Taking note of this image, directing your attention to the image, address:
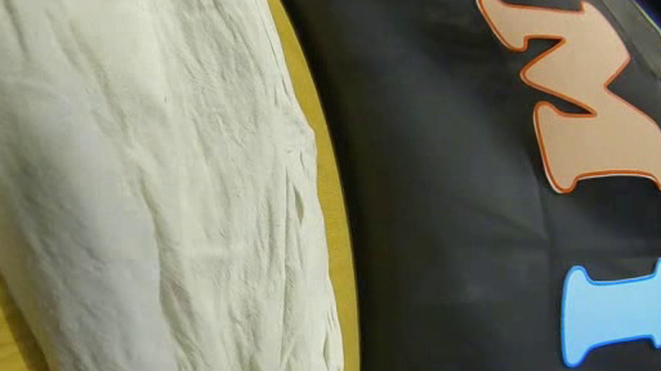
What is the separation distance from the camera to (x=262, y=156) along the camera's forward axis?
0.205 metres

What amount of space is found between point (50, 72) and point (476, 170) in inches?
26.40

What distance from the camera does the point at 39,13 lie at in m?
0.094

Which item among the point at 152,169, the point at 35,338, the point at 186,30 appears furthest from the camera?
the point at 186,30

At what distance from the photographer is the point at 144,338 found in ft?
0.321

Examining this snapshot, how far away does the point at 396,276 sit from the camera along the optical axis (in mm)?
650

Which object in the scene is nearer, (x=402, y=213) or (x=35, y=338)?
(x=35, y=338)

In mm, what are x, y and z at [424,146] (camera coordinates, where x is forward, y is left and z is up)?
(697, -164, 81)

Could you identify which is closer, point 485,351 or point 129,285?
point 129,285

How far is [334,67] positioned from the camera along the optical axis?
743 millimetres

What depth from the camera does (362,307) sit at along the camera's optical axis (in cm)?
66.6

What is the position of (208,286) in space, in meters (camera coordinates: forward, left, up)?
(0.146, 0.046, -0.043)

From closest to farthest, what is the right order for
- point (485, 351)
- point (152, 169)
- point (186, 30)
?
point (152, 169) < point (186, 30) < point (485, 351)

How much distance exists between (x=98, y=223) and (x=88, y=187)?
0.012 metres

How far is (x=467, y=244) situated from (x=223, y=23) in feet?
1.719

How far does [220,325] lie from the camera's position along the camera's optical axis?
0.148 metres

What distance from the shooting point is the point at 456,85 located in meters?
0.681

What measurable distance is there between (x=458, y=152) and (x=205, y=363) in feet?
2.086

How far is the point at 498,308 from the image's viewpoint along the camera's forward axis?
59.0cm

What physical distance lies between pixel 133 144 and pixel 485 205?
1.977 ft

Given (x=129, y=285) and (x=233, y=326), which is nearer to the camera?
(x=129, y=285)

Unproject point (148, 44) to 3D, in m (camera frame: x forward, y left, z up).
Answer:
(0.152, 0.065, 0.070)

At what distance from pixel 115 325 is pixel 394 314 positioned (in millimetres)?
605
